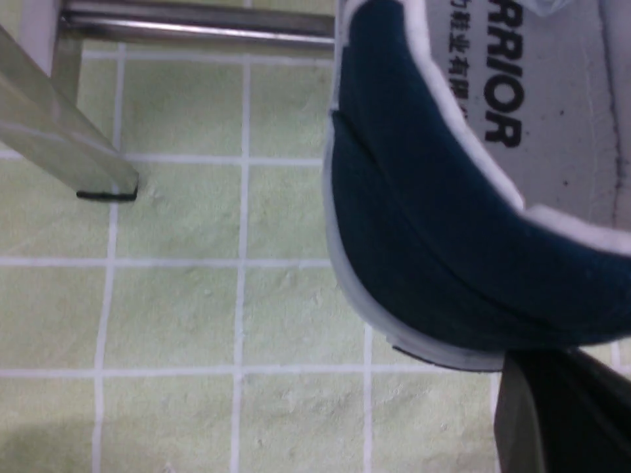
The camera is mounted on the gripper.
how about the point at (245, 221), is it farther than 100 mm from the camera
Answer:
yes
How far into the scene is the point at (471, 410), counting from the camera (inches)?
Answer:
8.7 in
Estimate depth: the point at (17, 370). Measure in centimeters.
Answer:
21.1 cm
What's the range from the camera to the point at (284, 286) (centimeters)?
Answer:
22.2 cm
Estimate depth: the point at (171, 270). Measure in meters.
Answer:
0.221 m
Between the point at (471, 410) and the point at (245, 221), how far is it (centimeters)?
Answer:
11.0 cm
